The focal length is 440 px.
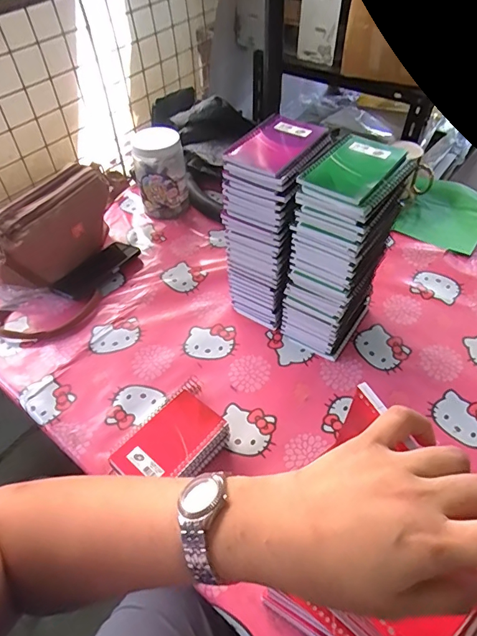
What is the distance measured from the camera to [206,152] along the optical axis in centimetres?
92.5

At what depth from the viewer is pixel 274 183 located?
21.17 inches

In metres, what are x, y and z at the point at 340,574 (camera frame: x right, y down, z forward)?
(0.050, 0.125, 0.213)

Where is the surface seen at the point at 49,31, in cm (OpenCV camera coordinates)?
(-33.7, -51.2, 78.2)

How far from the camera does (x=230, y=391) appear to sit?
65.5 centimetres

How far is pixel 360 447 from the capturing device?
10.08 inches

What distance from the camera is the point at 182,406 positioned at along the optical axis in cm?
57.8

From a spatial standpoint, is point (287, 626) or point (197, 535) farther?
point (287, 626)

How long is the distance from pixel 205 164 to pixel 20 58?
380mm

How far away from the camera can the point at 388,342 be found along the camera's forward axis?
2.291 ft

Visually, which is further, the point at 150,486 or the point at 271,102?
the point at 271,102

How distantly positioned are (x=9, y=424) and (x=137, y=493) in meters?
0.815

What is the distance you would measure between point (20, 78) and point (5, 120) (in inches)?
3.08

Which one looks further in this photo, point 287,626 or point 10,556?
point 287,626

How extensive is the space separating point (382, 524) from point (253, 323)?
535mm

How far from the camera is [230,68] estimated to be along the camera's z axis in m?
1.140

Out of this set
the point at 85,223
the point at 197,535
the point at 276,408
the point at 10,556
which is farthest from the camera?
the point at 85,223

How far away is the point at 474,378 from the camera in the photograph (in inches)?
25.59

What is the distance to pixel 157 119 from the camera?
1.016m

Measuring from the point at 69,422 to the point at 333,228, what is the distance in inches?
17.70

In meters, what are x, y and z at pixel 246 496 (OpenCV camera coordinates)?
(0.004, 0.100, 0.246)

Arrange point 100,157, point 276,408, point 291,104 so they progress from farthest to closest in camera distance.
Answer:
1. point 291,104
2. point 100,157
3. point 276,408

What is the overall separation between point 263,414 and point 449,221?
582 mm
